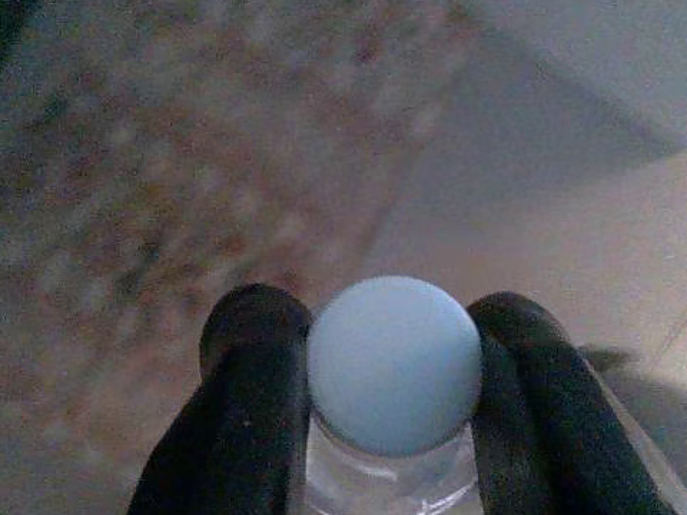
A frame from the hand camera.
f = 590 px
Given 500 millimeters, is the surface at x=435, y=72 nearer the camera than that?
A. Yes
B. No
B. No
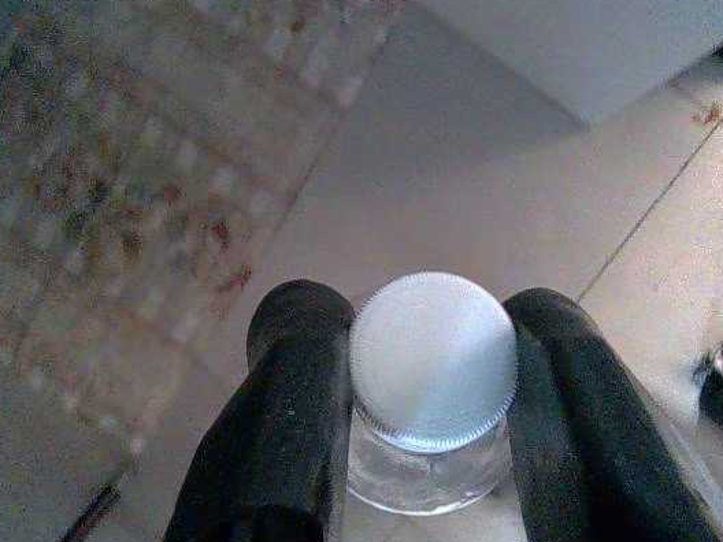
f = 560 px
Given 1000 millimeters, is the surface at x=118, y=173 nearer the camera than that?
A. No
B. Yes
B. Yes
